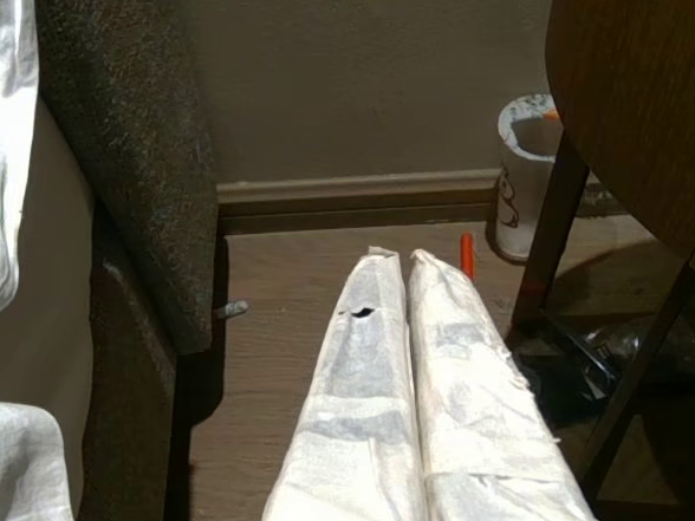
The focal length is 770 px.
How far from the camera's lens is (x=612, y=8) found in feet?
1.16

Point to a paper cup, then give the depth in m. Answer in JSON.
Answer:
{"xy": [525, 174], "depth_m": 0.797}

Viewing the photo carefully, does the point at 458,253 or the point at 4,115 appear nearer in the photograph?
the point at 4,115

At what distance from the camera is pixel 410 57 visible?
0.79 metres

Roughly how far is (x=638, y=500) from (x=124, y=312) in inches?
21.25

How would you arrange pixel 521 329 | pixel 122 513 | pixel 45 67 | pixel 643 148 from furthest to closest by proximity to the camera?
1. pixel 521 329
2. pixel 122 513
3. pixel 45 67
4. pixel 643 148

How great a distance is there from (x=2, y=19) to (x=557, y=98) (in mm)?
283

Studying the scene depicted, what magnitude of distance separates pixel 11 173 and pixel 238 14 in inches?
19.04

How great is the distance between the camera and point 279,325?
90.0 centimetres

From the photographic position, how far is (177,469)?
78.7 centimetres

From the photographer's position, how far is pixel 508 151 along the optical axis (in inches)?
31.27

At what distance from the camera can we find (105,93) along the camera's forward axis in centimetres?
47.3

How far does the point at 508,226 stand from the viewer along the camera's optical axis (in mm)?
897

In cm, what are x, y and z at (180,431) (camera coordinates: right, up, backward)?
(-18.1, -18.7, -81.7)

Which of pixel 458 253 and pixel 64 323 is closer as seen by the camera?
pixel 64 323

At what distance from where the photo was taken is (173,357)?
0.72 m

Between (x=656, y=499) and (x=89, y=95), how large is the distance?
650 millimetres

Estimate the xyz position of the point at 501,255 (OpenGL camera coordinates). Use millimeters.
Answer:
(189, 4, -949)
